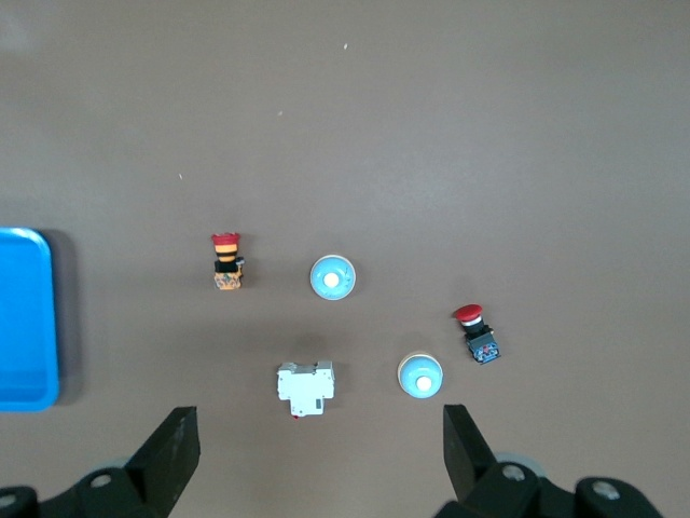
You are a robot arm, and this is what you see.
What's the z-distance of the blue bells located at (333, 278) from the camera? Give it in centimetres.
56.0 cm

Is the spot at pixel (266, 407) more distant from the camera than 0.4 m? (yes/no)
yes

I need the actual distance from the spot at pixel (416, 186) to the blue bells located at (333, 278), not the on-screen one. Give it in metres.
0.175 m

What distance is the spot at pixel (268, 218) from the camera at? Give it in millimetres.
595 mm

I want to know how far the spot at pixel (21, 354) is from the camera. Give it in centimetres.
61.7 cm

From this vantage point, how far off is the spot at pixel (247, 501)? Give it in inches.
25.1 in

